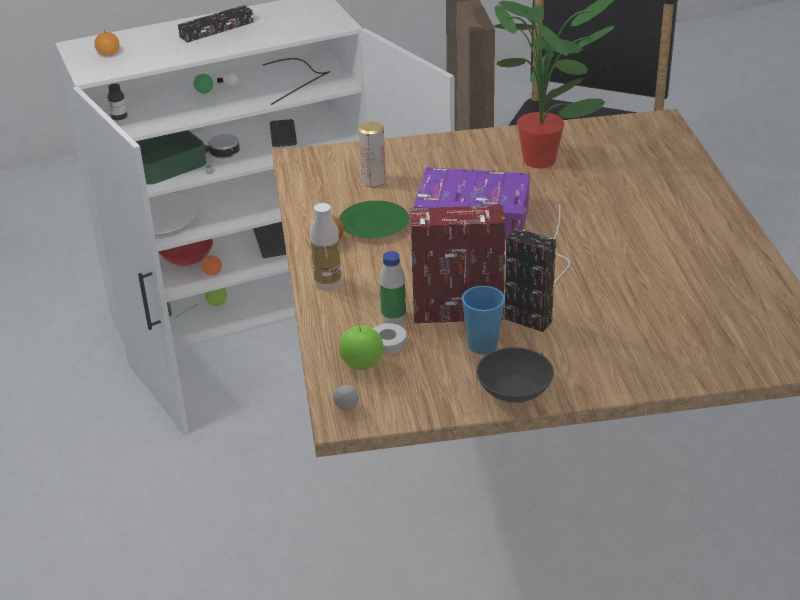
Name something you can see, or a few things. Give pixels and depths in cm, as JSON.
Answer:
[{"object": "bottle", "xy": [325, 249], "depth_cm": 236.8}, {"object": "box", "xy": [454, 258], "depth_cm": 224.8}]

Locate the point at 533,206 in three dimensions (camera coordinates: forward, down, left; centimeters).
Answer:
(264.2, -19.3, -27.6)

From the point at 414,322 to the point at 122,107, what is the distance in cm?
141.1

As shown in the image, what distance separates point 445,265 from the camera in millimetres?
2256

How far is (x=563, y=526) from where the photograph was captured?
311.9 centimetres

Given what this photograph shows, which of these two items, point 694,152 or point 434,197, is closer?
point 434,197

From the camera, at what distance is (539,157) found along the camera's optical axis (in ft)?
9.01

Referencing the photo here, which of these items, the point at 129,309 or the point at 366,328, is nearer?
the point at 366,328

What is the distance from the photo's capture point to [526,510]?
3166 millimetres

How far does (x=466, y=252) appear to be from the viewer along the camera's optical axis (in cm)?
224.1

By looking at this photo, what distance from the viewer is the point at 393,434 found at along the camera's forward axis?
2.09m

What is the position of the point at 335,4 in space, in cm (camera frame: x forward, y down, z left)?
(353.9, -81.7, 17.8)

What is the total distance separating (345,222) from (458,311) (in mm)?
394

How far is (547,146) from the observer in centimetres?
272.6

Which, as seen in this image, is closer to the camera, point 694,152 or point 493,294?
point 493,294

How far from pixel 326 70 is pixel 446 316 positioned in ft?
4.84

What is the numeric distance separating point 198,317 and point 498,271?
1.76 meters

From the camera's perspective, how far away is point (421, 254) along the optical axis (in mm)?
2241
